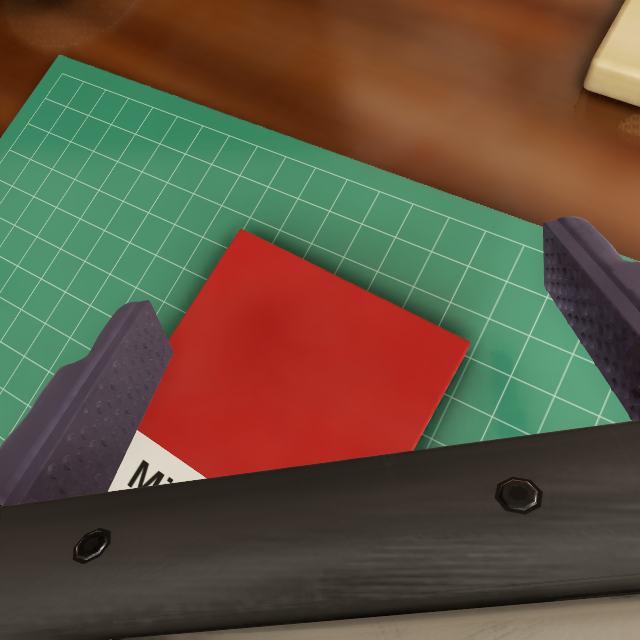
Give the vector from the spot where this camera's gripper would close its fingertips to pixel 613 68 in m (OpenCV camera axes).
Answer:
(0.111, -0.092, 0.059)

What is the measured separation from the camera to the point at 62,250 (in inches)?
10.05

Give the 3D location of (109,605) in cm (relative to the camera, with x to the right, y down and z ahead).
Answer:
(-2.3, 3.1, 5.7)

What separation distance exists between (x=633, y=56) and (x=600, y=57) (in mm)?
12

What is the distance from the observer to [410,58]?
0.252m

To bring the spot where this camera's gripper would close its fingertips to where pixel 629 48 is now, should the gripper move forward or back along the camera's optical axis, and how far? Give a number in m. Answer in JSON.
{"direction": "forward", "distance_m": 0.059}

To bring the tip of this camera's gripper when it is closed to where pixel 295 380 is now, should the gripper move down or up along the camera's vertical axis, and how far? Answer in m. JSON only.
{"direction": "down", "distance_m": 0.031}

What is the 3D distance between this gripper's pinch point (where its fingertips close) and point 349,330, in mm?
50

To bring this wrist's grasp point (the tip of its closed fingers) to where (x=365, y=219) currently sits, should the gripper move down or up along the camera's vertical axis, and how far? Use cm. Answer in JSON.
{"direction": "up", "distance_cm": 3.5}

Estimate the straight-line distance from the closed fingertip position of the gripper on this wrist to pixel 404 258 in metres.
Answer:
0.076

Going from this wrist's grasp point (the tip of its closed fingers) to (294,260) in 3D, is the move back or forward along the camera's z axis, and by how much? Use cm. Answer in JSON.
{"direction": "forward", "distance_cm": 6.2}

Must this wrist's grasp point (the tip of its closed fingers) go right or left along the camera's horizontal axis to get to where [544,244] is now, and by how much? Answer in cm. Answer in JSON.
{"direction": "right", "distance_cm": 5.2}

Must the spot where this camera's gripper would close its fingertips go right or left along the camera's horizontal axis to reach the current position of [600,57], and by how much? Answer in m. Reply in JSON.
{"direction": "right", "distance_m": 0.106}

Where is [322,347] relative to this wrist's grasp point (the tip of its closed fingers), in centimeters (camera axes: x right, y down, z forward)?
(-0.5, 1.8, 4.9)

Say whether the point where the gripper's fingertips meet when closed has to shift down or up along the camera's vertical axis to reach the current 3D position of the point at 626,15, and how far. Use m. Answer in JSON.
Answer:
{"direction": "up", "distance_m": 0.116}

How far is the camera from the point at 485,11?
0.251 meters

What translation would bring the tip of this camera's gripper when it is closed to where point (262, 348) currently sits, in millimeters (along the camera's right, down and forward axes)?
(-29, 19, 53)

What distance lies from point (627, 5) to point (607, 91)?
3.4 cm

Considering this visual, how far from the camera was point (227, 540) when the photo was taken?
0.199ft
